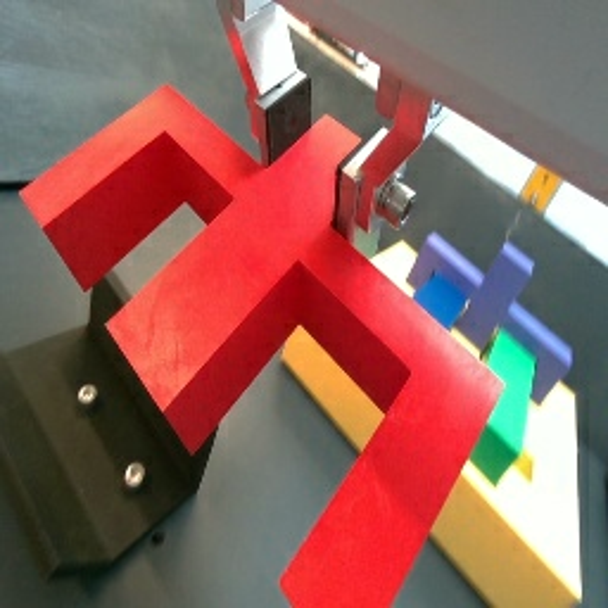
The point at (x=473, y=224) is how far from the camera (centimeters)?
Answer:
50.1 cm
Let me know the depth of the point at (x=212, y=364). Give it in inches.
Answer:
4.2 in
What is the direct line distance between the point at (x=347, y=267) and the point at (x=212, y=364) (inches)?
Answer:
1.8 in
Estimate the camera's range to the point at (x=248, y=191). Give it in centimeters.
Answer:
12.9 cm
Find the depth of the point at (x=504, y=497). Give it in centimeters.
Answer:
25.0 cm
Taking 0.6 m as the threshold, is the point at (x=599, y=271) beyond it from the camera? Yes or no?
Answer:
No
